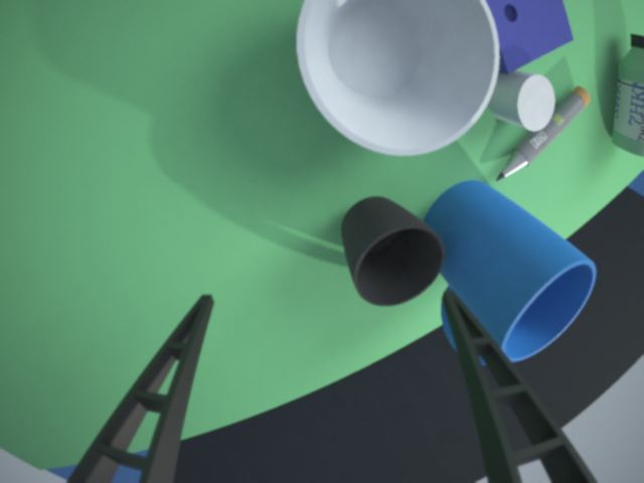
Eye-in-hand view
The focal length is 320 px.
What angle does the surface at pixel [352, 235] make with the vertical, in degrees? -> 6 degrees
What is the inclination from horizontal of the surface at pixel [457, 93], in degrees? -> 67 degrees
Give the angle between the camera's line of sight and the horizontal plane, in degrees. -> 56 degrees
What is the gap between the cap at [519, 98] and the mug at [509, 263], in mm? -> 51 mm
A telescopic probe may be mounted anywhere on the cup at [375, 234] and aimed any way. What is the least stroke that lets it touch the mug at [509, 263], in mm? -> 12 mm
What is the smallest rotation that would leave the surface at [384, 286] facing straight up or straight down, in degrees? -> 85 degrees
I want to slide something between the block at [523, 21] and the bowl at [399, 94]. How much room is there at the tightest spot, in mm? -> 28 mm
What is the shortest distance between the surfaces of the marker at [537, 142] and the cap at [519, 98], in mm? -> 18 mm
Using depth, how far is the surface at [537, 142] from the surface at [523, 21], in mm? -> 93 mm
